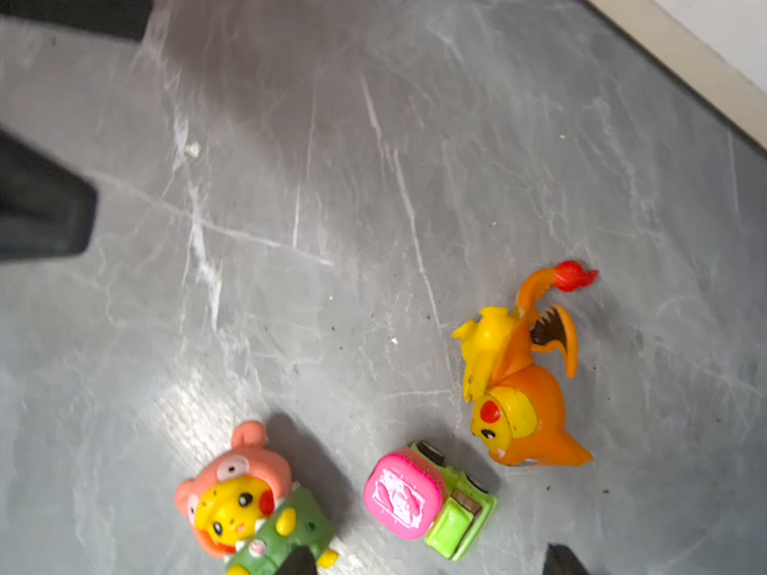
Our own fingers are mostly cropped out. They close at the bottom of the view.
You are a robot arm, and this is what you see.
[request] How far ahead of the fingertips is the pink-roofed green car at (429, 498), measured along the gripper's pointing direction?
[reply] 0.059 meters from the fingertips.
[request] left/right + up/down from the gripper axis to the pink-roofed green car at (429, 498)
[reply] Go 0.002 meters left and 0.043 meters down.
